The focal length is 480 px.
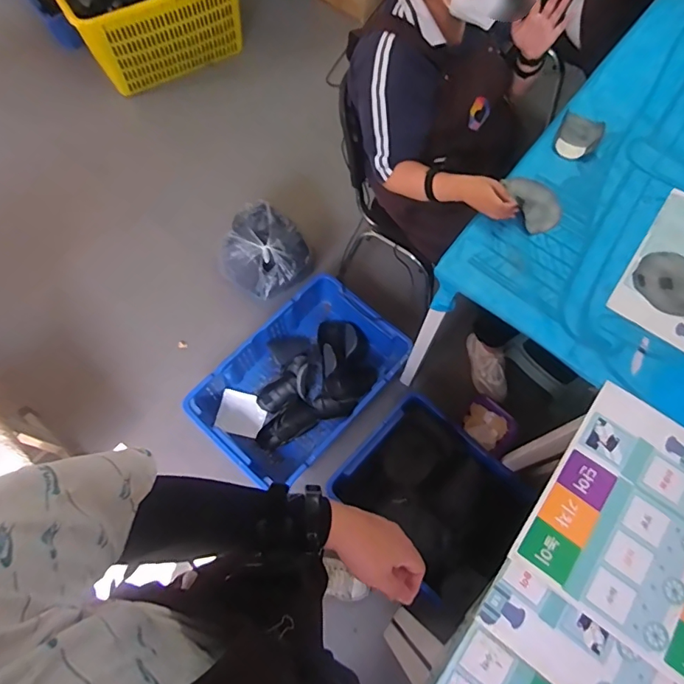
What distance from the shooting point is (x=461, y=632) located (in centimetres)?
79.4

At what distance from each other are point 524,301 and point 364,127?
1.892ft

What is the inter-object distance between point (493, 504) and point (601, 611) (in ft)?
2.260

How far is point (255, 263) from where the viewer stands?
163.8 centimetres

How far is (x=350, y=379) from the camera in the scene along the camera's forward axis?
1702mm

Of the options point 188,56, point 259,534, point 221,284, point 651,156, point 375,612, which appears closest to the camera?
point 259,534

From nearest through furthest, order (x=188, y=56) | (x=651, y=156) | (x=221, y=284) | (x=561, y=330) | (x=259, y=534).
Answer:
(x=259, y=534)
(x=561, y=330)
(x=651, y=156)
(x=221, y=284)
(x=188, y=56)

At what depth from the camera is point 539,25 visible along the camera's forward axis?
107.5cm

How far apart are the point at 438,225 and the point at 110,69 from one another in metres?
2.035

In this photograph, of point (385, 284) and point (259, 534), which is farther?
point (385, 284)

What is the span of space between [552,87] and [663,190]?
1075 millimetres

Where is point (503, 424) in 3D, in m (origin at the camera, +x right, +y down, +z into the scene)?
(0.552, 0.284, 1.631)

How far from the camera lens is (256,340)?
65.75 inches

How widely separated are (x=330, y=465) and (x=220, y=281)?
2.640ft

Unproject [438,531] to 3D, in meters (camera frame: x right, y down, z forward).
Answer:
(0.307, 0.601, 1.508)

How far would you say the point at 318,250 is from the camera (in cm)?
205.8

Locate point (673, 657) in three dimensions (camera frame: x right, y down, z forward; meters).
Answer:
(0.536, 0.510, 0.771)

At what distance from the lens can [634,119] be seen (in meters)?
1.242

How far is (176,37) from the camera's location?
2.240 meters

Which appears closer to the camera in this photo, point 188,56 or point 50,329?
point 50,329

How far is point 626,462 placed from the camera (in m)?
0.884

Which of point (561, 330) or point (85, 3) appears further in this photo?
point (85, 3)

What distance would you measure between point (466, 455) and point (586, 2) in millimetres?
1749
